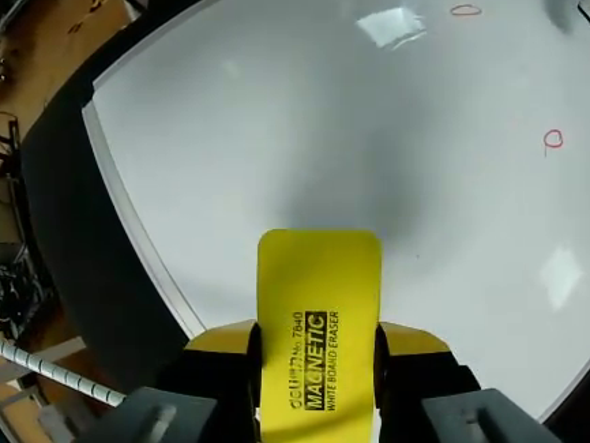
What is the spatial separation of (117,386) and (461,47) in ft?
1.504

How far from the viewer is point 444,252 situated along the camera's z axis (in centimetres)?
19.1

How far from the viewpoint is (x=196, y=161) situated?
0.207 m

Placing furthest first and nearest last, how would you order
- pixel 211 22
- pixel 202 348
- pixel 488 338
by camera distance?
pixel 211 22 → pixel 488 338 → pixel 202 348

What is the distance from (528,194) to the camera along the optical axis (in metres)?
0.186

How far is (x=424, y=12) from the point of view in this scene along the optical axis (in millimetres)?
199

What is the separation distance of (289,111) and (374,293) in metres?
0.155

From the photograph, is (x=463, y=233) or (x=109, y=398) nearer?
(x=463, y=233)

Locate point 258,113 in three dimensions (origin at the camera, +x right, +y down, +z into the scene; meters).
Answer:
(-0.029, -0.081, 0.205)

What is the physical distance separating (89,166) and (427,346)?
0.942 feet

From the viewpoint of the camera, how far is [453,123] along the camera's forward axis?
19.4cm

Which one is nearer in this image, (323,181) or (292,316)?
(292,316)

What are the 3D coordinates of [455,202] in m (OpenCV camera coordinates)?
(0.120, -0.013, 0.191)

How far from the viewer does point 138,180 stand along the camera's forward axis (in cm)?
21.1

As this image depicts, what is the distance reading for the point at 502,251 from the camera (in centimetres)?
18.6

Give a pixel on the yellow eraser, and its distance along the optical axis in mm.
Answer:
(314, 338), 94 mm

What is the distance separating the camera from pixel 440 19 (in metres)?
0.197

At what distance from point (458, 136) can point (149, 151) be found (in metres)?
0.251
